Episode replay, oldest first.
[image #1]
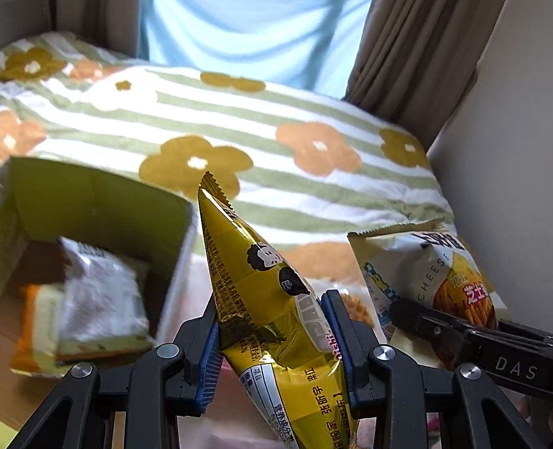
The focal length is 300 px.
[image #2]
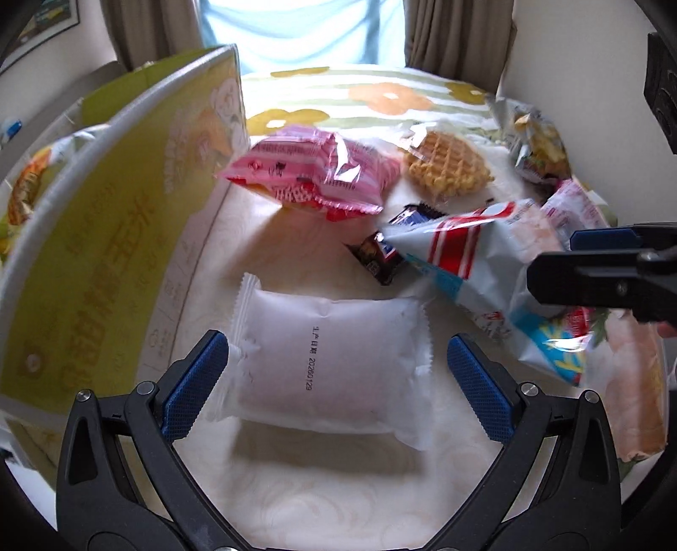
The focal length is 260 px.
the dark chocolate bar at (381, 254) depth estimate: 0.16 meters
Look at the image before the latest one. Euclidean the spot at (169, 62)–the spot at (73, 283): 1.47 meters
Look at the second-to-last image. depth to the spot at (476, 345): 0.11 meters
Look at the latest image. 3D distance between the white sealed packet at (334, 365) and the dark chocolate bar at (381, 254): 0.08 meters
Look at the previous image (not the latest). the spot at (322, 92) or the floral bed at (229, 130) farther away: The spot at (322, 92)
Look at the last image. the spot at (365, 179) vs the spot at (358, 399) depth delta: 0.05 meters
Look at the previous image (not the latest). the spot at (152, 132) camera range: 0.79 meters
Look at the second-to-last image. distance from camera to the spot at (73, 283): 0.23 meters
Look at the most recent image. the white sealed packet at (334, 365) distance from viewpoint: 0.11 meters
